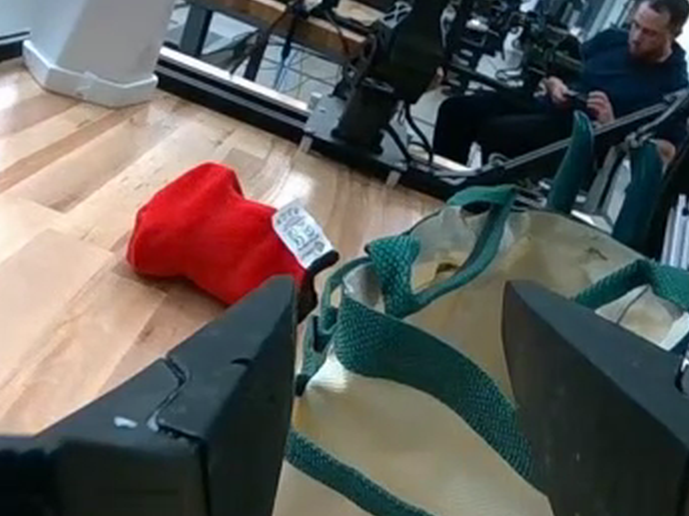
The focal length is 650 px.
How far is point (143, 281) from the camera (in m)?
0.408
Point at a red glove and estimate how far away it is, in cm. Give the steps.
Position in the image: (207, 241)
Endpoints: (204, 291), (240, 187)
Apparent size = sqrt((240 - 204)**2 + (291 - 187)**2) = 110 px
Real size ~ 7.2 cm
Depth = focal length * real size / apparent size = 650 * 7.2 / 110 = 42.5 cm
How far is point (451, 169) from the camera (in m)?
0.804
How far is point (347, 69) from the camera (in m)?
0.760
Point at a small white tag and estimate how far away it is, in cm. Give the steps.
Position in the image: (295, 227)
Endpoints: (282, 209), (319, 256)
Apparent size = sqrt((319 - 282)**2 + (256 - 209)**2) = 60 px
Real size ~ 3.7 cm
Depth = focal length * real size / apparent size = 650 * 3.7 / 60 = 40.1 cm
